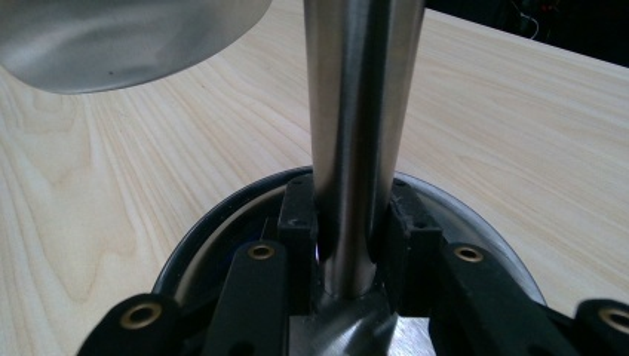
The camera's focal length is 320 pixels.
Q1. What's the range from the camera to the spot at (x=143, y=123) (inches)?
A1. roughly 8.3 inches

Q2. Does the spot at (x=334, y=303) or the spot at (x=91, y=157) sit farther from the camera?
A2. the spot at (x=91, y=157)

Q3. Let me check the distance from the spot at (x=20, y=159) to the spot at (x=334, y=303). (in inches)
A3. roughly 8.3 inches

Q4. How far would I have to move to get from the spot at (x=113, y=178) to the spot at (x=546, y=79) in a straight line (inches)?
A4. roughly 11.6 inches

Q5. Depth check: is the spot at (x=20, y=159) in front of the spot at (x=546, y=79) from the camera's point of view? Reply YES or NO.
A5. YES

